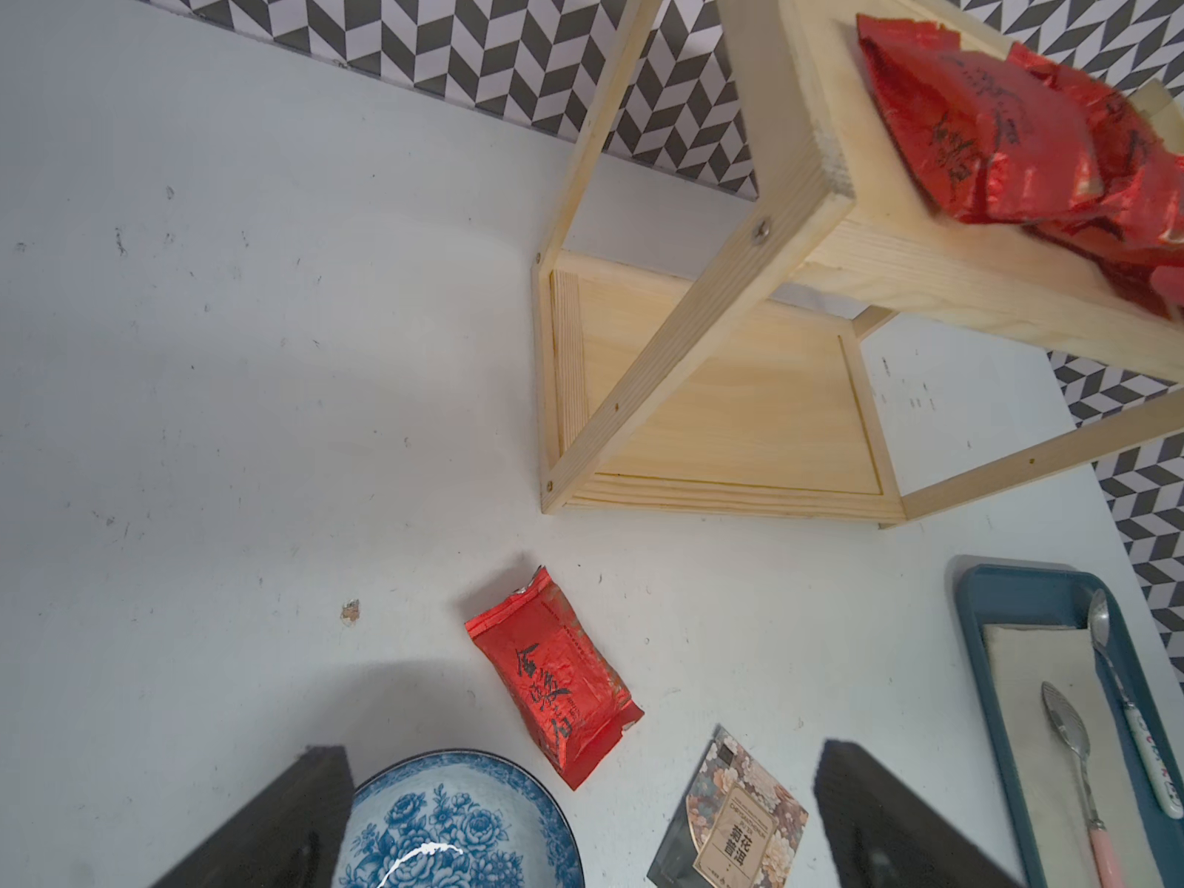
please estimate depth for the red pkt seen at (569, 692)
Answer: Approximately 26.5 centimetres
Determine whether the red pkt seen at (569, 692) is wider than 7 centimetres. (yes/no)
Answer: No
I'd like the distance from the camera to the blue patterned bowl.
Answer: Approximately 24.1 centimetres
Not the pixel distance, the real one: how far is the metal spoon seen at (1102, 630) from the red pkt seen at (569, 692)?
Answer: Approximately 55.0 centimetres
